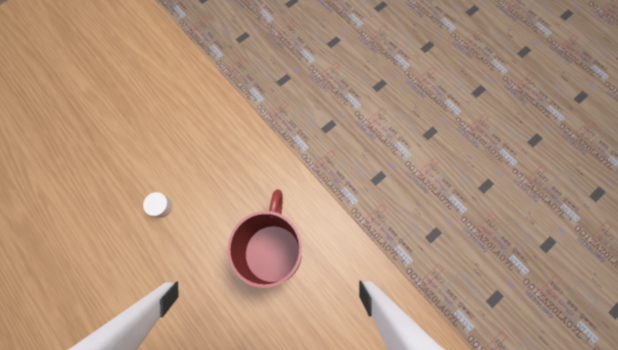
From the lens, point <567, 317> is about 1087 mm away.
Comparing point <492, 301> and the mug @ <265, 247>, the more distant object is point <492, 301>.
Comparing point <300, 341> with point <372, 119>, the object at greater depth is point <372, 119>.
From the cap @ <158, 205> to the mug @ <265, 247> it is 162 mm.
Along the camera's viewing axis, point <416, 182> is 1195 mm out.
